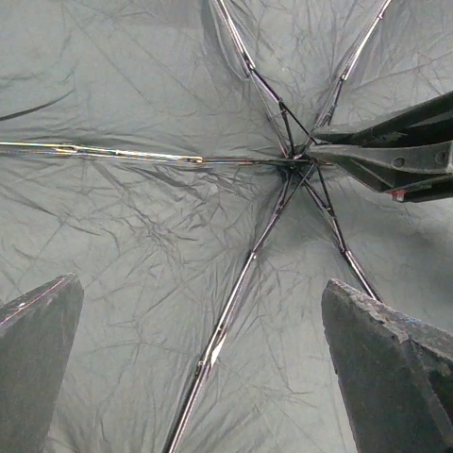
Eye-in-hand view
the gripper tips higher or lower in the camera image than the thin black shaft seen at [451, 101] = lower
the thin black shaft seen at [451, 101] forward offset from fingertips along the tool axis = 157 mm
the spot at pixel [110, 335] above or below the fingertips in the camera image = below
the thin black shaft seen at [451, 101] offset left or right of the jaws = 168 mm right
